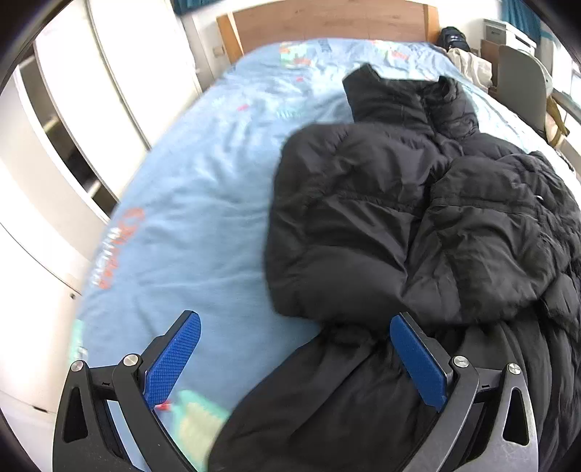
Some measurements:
The range from the camera to pixel (421, 215) is 18 cm.
Between pixel (174, 119) and the bed at (181, 203), the distance is 110 cm.
Relative to the camera, the bed at (181, 203) sits at a depth of 36 cm.
From the lens, pixel (338, 196) is about 20 cm away.
The camera sees pixel (290, 83) at a depth of 67 cm.
Pixel (174, 119) is more remote from the camera than pixel (284, 268) by 82 cm.
